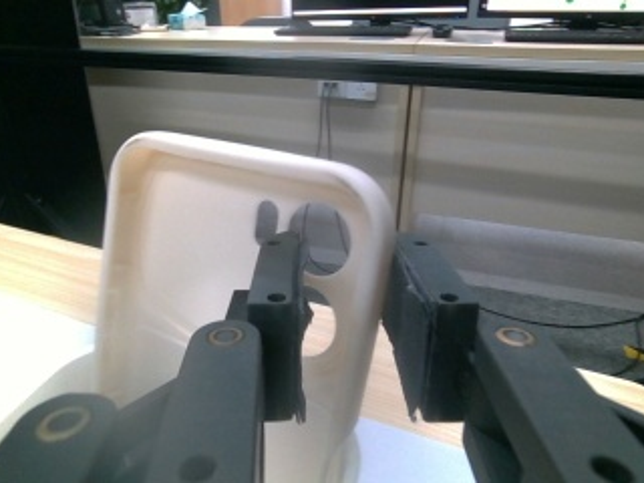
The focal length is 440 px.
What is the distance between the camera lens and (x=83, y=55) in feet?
3.51

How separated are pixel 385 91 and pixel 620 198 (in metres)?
0.68

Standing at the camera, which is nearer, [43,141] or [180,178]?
[180,178]

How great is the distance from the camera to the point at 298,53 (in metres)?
0.94

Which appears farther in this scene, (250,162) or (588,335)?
(588,335)

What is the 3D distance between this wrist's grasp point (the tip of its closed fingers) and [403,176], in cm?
126.3

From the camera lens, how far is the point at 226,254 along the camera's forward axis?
0.11m

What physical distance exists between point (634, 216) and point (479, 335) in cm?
137.7

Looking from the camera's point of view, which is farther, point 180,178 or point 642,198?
point 642,198

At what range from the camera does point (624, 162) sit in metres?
1.13

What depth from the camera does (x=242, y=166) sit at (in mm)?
97

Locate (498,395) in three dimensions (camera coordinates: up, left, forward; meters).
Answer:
(-0.021, -0.024, 0.061)

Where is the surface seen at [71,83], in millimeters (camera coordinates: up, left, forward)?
(418, 662, 1121)

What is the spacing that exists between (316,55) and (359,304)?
0.90 meters

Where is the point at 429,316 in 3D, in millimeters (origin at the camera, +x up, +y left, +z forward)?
(-13, -18, 74)

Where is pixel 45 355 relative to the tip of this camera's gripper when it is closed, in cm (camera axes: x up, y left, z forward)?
(-6.4, 17.5, 14.9)

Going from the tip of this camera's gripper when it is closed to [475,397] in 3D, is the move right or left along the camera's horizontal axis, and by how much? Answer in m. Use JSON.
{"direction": "right", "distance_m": 0.020}

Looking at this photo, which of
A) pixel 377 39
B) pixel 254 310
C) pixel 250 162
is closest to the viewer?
pixel 254 310

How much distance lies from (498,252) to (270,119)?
857mm

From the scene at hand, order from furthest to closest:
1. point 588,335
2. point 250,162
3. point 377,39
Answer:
point 588,335
point 377,39
point 250,162

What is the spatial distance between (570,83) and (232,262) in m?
0.83

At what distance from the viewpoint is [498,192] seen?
1271 millimetres

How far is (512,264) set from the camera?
1.47 m

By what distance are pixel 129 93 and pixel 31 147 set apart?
14.71 inches

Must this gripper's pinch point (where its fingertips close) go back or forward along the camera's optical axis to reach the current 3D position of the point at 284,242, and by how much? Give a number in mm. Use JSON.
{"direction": "back", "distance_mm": 17}

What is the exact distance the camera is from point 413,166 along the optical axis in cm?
131.1

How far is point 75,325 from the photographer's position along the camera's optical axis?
28.7cm
